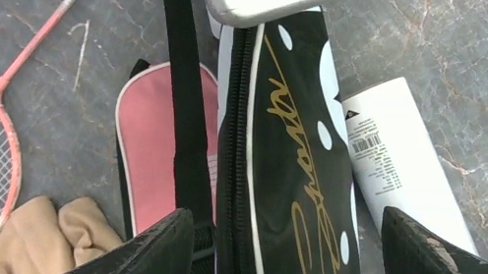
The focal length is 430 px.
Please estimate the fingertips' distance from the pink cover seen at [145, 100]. About 25.7 cm from the pink cover.
